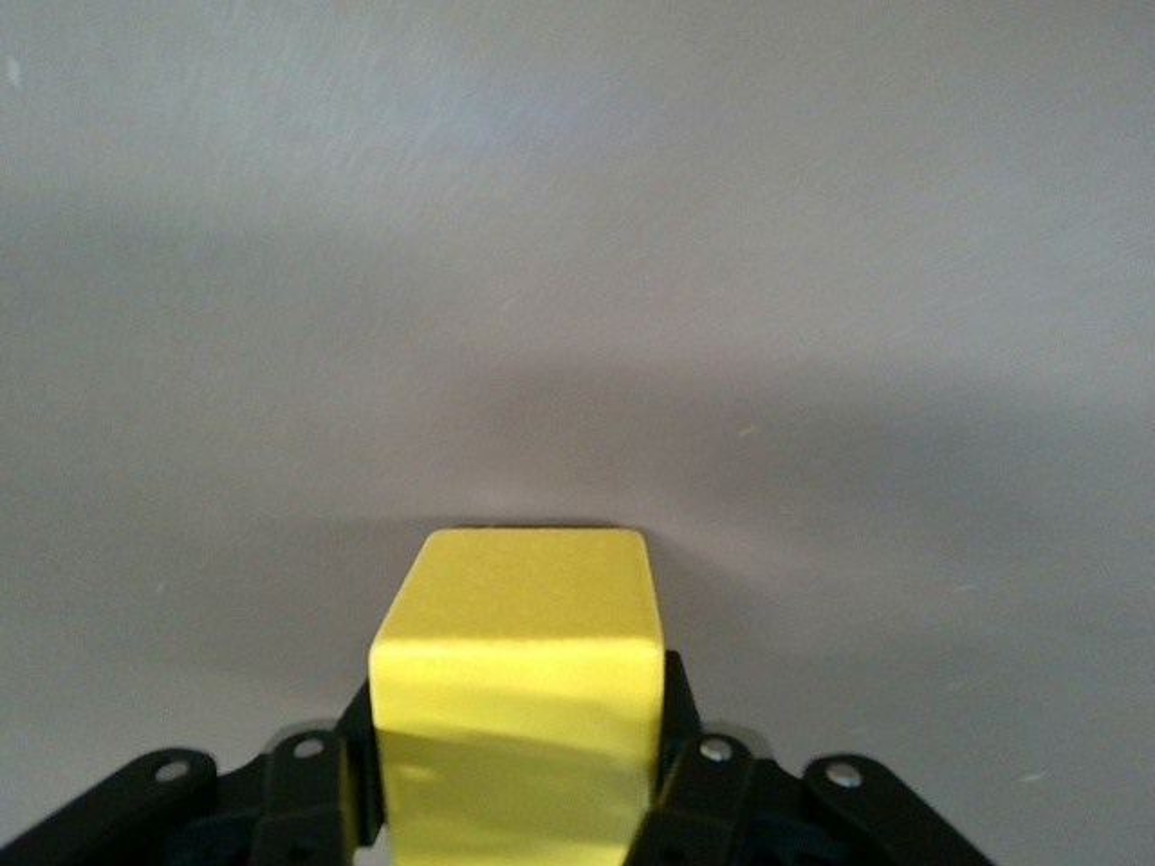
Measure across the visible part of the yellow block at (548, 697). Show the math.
True size ≈ 4.9 cm
Endpoints: (372, 697), (661, 697)
Size in pixels = 661 - 372 = 289 px
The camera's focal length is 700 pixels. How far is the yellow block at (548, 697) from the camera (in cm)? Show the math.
Depth = focal length × true size / size in pixels = 700 × 4.9 / 289 = 11.9 cm
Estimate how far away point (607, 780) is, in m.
0.12
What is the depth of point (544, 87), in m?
0.14
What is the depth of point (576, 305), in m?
0.15
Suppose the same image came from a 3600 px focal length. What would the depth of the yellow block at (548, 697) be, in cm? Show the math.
Depth = focal length × true size / size in pixels = 3600 × 4.9 / 289 = 61.0 cm
